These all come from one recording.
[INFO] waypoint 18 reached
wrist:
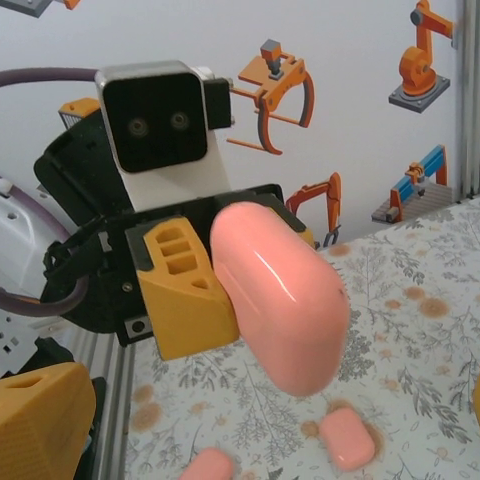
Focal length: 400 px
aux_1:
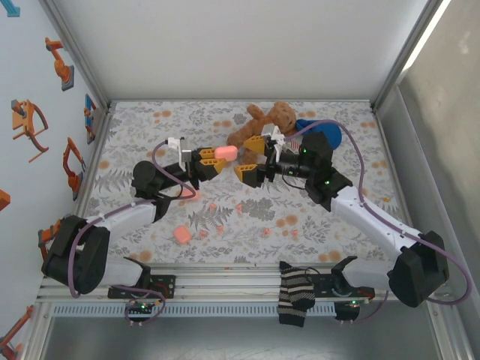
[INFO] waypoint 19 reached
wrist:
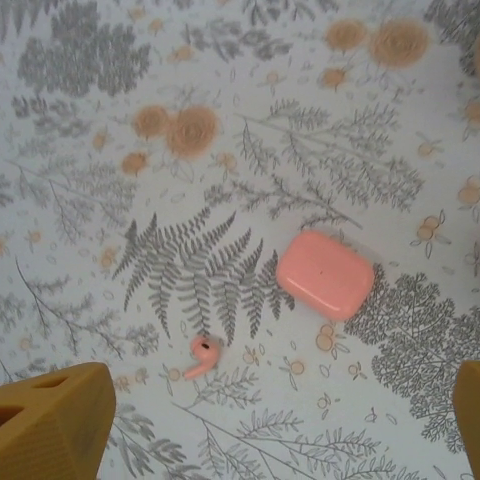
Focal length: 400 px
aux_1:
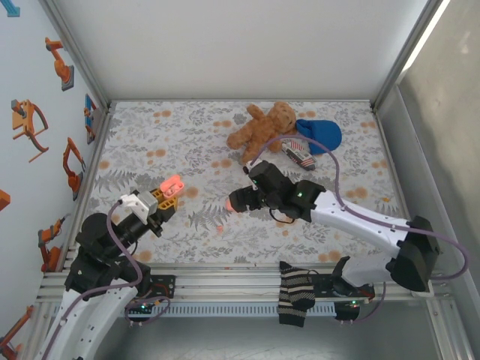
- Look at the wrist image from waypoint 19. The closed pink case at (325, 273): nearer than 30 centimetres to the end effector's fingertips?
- Yes
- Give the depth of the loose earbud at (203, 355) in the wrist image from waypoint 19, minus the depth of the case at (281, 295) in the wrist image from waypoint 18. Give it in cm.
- 16.3 centimetres
